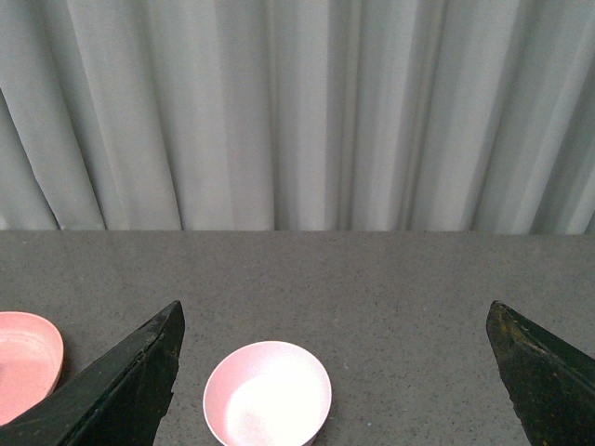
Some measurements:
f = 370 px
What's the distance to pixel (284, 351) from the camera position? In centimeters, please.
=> 40.4 centimetres.
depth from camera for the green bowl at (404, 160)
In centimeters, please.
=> I can't answer that: there isn't a green bowl in the photo.
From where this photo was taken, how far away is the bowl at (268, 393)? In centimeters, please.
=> 39.9 centimetres.
